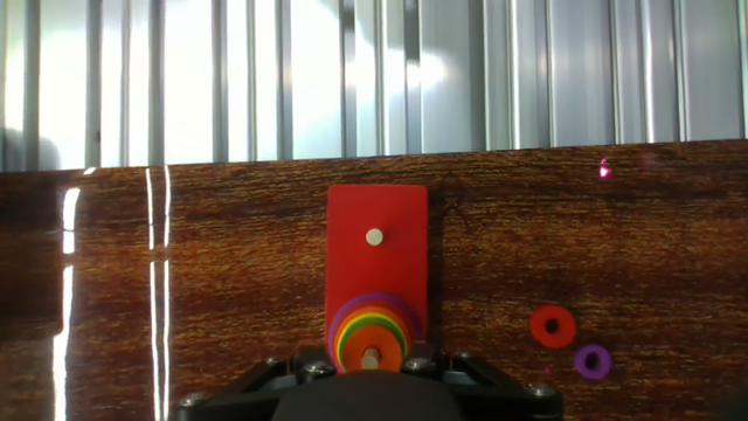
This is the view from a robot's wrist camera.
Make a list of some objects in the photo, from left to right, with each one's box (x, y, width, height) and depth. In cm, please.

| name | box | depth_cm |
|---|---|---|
| red rectangular peg board | [325, 185, 103, 152] | 31.0 |
| orange ring | [341, 325, 61, 47] | 26.7 |
| small red ring | [529, 305, 47, 43] | 30.7 |
| small purple ring | [574, 344, 38, 36] | 30.5 |

